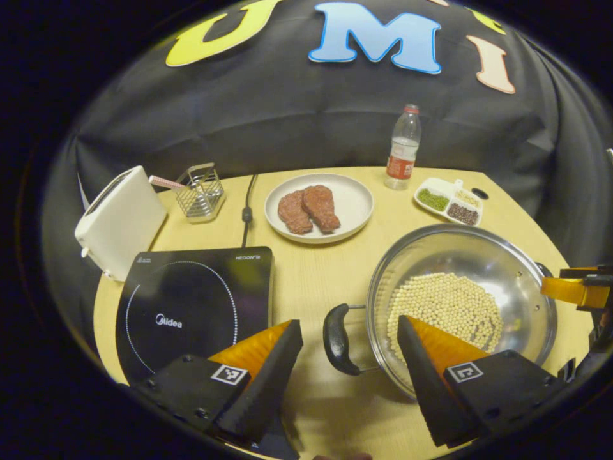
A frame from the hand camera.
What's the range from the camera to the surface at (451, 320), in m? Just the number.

0.191

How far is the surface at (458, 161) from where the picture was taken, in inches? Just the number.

18.8

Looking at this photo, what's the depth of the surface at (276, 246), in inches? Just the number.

13.6

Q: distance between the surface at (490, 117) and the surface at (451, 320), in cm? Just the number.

65.5

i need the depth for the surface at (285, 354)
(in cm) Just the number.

10.3

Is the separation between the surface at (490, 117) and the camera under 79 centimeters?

Yes.

